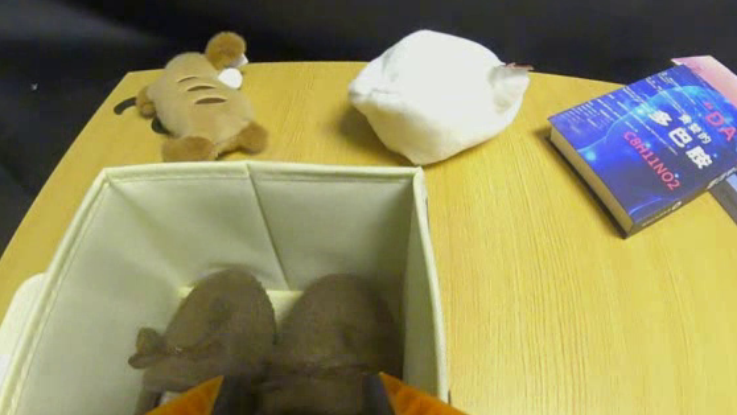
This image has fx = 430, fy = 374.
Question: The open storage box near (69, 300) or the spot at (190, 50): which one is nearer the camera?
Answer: The open storage box near (69, 300)

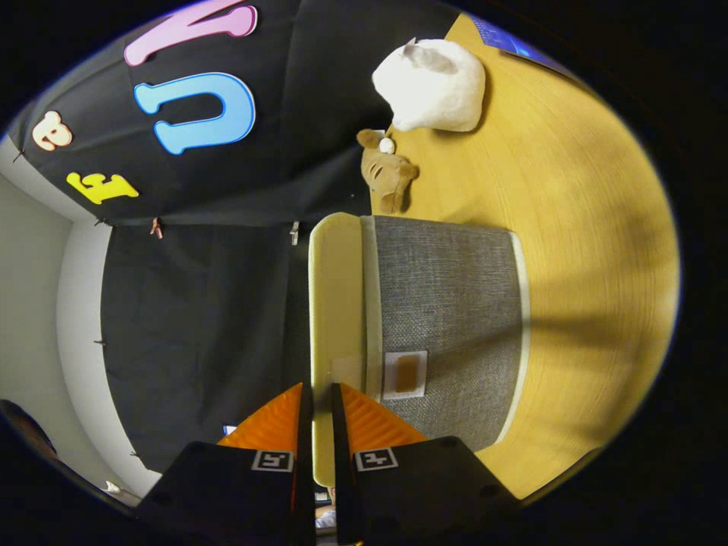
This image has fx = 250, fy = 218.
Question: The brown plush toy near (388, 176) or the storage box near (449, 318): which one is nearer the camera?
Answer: The storage box

